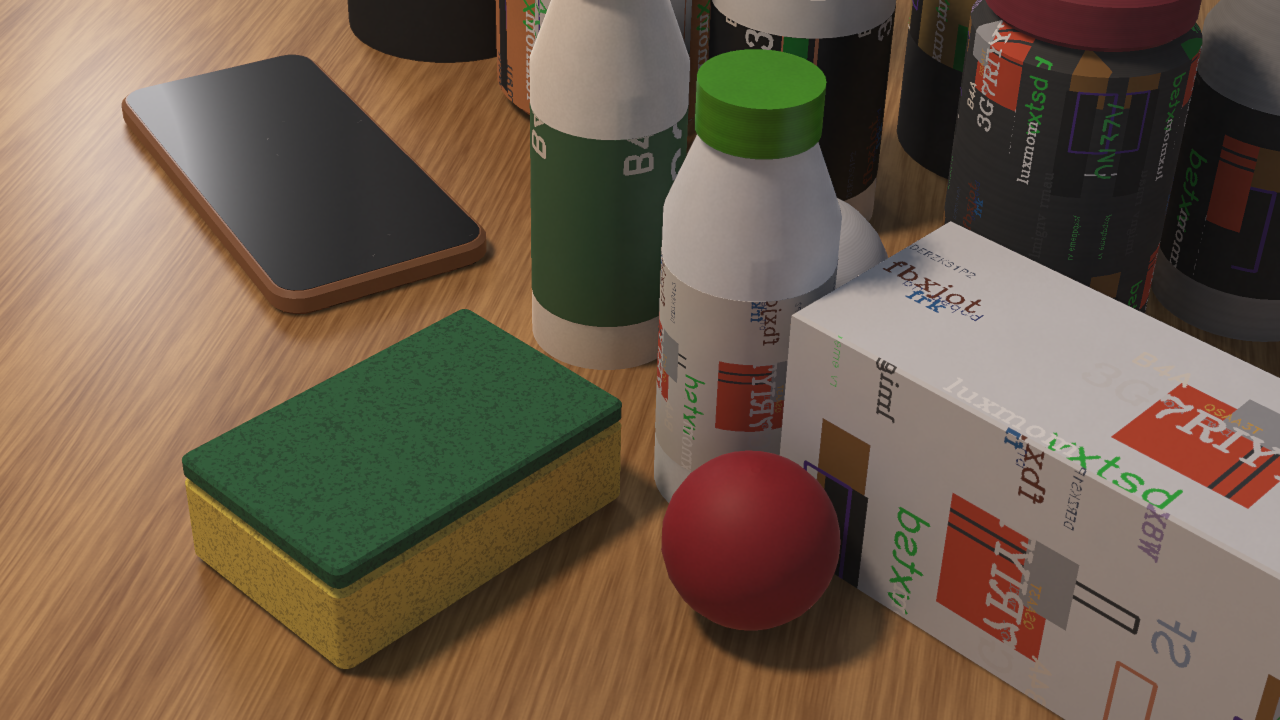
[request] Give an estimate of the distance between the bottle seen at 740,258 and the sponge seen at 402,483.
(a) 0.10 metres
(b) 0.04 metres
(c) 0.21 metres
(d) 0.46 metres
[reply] a
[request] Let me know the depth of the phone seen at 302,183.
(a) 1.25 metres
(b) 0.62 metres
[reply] b
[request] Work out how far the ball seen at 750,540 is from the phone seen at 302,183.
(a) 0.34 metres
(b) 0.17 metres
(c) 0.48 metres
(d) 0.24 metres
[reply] d
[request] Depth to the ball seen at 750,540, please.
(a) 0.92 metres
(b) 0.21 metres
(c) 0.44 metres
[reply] c
